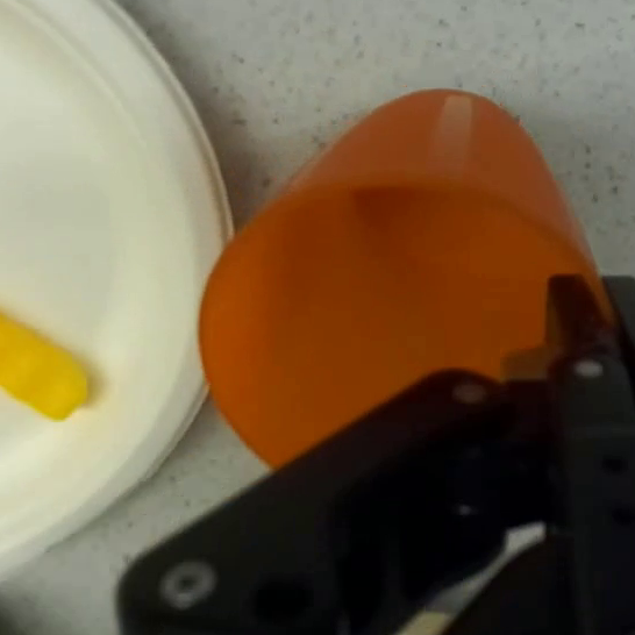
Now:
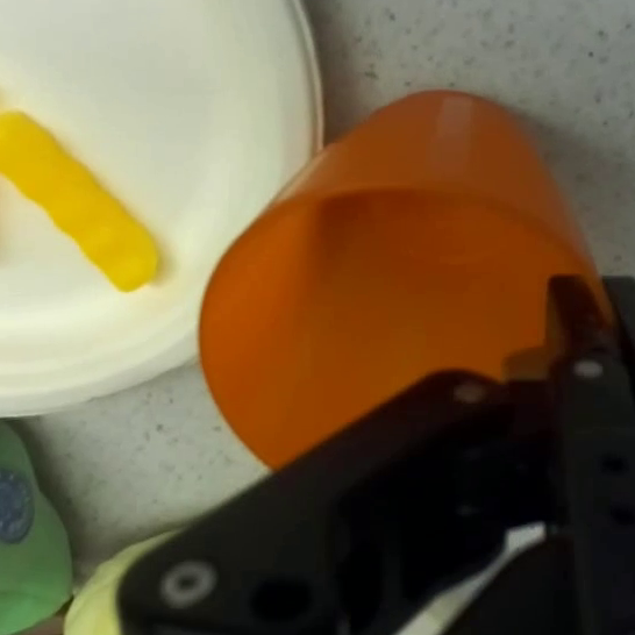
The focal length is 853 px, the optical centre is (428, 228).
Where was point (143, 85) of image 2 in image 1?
[18, 194]
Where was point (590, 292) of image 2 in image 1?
on the gripper
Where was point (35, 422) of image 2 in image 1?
out of view
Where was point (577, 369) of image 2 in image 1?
on the gripper
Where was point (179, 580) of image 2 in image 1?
on the gripper
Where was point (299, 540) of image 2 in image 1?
on the gripper
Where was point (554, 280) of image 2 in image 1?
on the gripper
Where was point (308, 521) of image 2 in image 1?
on the gripper
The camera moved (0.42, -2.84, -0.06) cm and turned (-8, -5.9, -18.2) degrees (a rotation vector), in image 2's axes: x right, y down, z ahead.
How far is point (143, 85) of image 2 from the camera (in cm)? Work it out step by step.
Match in image 1: (18, 194)
Lens distortion: small
With the camera's turn undone = (18, 194) rotated by (8, 5.9, 18.2) degrees = (160, -33)
Disparity in y = -33 - 85 = -118 px
Pixels from centre = -33 - 228 = -261 px
Depth = (focal length × move down - pixels from centre × move ahead) / disparity = (853 × (-2.84) - (-261) × (-0.06)) / (-118) = (-2422.52 - 15.66) / (-118) = -2438.18 / (-118) = 20.7 cm
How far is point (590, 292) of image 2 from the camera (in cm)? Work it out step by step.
Match in image 1: it moves with the camera, so can't triangulate
Estimated depth ≈ 15.8 cm
